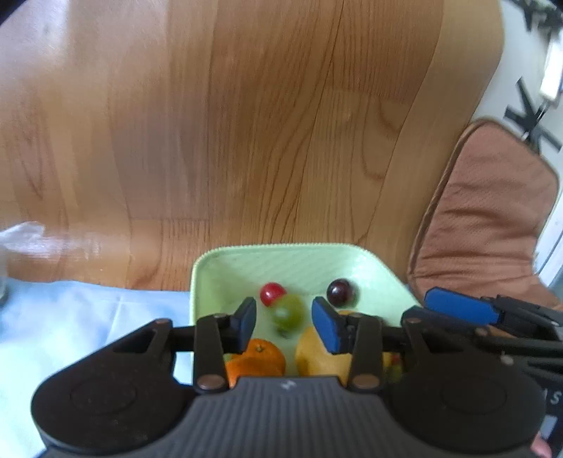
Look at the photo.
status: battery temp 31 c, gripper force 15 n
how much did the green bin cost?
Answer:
can't tell from a photo
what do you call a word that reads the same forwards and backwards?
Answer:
it's called a palindrome.
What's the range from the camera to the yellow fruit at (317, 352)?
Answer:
About 15.2 cm.
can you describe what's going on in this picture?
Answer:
a black gripper is held over a pale green bin with several colourful fruits in it, with a wooden panel behind and a light blue cloth on the left.
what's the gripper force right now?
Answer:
the gripper force is 15 n.
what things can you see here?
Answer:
green bin, fruit, gripper, wood panel, blue cloth, brown quilted pad
